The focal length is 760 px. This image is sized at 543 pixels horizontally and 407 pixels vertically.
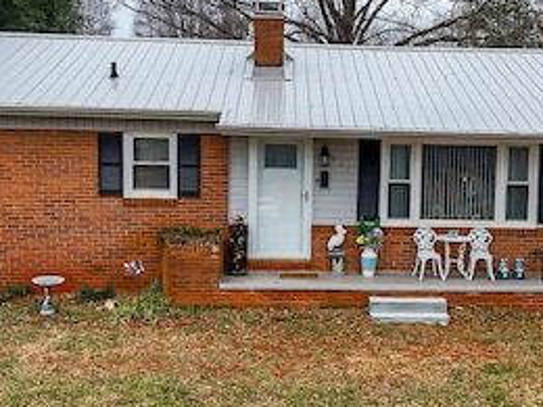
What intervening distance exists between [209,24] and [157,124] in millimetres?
16482

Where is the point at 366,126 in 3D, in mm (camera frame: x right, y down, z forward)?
(1239, -1003, 9735)

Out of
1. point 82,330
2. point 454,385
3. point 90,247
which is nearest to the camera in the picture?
point 454,385

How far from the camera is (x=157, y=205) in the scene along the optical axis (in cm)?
1059

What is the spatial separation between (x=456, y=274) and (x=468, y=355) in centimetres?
275

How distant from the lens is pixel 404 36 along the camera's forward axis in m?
25.7

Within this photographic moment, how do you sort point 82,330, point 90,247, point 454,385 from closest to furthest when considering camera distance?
1. point 454,385
2. point 82,330
3. point 90,247

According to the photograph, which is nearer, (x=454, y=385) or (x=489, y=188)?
(x=454, y=385)

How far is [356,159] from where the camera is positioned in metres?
10.5

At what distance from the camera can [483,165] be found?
1041cm

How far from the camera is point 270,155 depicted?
34.7 ft

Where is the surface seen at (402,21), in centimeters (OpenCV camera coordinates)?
(448, -623, 2555)

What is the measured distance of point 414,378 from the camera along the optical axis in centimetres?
714

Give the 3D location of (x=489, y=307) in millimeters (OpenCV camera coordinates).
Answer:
(2845, 1364, 9587)

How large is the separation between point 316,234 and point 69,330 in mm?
3453

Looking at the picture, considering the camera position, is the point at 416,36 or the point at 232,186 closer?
the point at 232,186

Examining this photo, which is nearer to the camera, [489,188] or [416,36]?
[489,188]

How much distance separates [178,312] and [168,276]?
22.1 inches

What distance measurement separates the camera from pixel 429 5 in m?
25.0

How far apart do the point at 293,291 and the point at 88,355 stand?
2.73m

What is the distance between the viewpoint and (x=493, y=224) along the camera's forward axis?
34.2 feet

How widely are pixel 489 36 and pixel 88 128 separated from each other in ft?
56.7

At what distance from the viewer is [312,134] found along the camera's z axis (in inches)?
385
